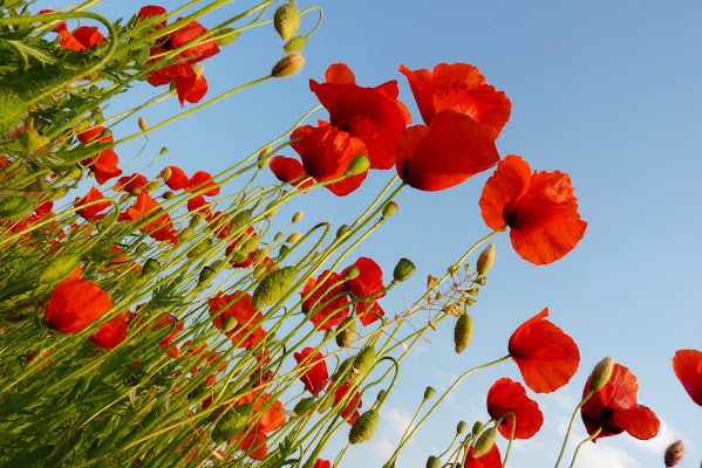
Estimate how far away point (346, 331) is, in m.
0.419
